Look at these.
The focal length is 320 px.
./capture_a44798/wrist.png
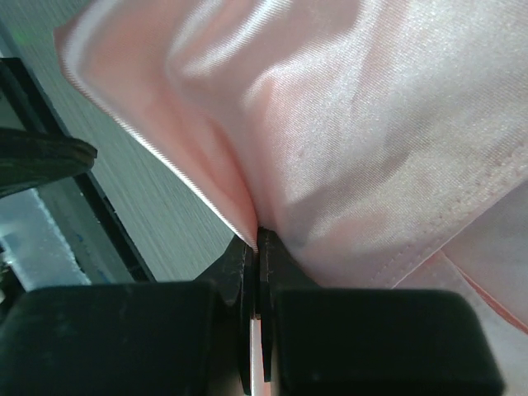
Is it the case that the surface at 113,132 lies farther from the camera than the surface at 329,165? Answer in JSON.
{"value": true}
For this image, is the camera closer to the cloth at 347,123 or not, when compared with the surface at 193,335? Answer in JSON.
{"value": false}
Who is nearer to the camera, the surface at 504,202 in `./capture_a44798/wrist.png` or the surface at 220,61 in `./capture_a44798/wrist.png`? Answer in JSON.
{"value": "surface at 504,202 in `./capture_a44798/wrist.png`"}
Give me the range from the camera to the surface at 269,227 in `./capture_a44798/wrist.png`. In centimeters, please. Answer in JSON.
{"value_cm": 14.2}
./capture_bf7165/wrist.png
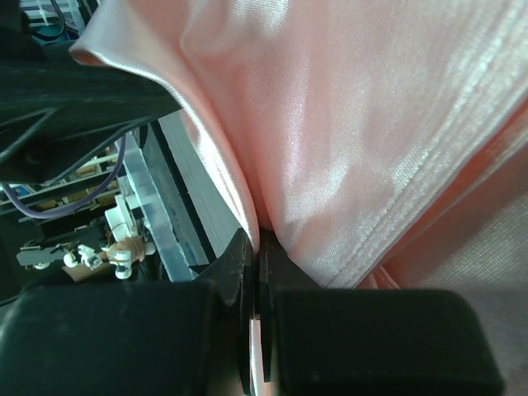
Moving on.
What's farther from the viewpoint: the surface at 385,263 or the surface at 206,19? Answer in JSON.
{"value": "surface at 206,19"}
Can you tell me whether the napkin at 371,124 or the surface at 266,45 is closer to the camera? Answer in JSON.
{"value": "napkin at 371,124"}
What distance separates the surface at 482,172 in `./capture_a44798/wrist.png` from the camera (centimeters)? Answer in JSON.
{"value_cm": 8.8}
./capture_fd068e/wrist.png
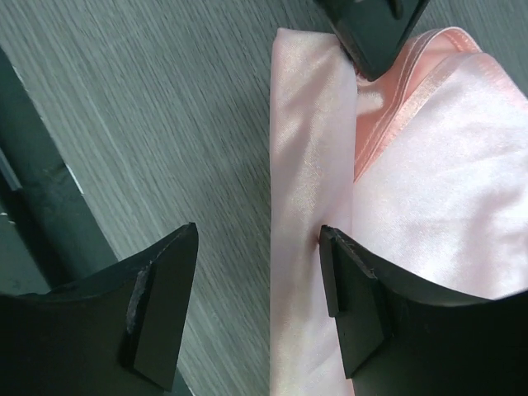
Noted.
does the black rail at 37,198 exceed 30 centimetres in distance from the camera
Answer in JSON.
{"value": false}
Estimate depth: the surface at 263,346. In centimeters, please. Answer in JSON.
{"value_cm": 19.3}
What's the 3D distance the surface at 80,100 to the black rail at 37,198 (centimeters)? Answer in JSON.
{"value_cm": 6.6}
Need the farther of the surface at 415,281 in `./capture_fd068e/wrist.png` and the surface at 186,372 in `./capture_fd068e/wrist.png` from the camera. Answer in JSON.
{"value": "surface at 186,372 in `./capture_fd068e/wrist.png`"}
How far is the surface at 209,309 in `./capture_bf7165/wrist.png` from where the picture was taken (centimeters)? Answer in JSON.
{"value_cm": 3.6}
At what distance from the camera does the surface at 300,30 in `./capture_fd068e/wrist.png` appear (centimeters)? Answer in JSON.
{"value_cm": 17.3}
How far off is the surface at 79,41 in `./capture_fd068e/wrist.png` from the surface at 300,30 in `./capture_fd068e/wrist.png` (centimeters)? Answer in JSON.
{"value_cm": 11.8}
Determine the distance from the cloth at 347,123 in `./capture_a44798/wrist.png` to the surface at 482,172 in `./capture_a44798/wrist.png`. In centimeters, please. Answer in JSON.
{"value_cm": 4.1}
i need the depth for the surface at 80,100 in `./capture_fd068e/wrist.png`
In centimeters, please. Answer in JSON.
{"value_cm": 17.3}
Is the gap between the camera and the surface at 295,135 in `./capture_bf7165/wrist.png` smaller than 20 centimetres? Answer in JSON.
{"value": true}
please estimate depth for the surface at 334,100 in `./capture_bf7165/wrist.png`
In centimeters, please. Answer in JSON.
{"value_cm": 8.9}
